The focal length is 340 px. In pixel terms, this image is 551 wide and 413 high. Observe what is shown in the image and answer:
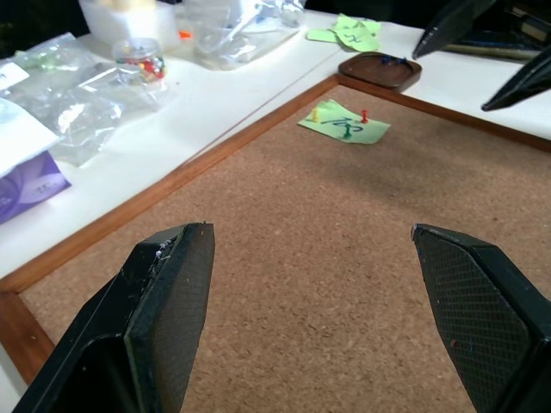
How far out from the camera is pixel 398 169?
0.288m

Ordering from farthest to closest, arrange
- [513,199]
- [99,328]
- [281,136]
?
[281,136]
[513,199]
[99,328]

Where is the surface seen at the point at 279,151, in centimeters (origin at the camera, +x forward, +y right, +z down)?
(31.3, 0.3, -5.2)

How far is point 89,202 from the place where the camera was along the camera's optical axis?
28.0cm

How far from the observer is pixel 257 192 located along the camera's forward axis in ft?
0.894

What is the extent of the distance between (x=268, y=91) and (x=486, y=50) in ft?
1.024

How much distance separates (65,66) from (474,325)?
526mm

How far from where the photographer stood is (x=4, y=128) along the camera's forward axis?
0.253 meters

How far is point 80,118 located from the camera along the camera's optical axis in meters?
0.345

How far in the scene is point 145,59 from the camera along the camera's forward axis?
0.426 m

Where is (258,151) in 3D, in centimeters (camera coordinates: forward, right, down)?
(31.3, -1.6, -5.2)

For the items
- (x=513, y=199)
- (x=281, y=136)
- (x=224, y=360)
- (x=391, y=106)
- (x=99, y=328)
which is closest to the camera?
(x=99, y=328)

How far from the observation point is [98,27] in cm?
50.5

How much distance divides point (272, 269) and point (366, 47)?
40.7 cm

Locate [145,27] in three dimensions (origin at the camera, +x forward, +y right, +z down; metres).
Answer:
(0.472, -0.185, -0.256)

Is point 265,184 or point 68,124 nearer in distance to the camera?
point 265,184

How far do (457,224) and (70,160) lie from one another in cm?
34.4

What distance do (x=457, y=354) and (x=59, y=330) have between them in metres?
0.205

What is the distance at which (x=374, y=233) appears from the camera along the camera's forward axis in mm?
237

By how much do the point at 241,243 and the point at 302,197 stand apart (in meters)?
0.064

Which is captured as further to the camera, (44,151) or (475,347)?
(44,151)

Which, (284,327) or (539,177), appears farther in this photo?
(539,177)

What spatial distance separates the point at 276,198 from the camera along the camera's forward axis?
10.50 inches
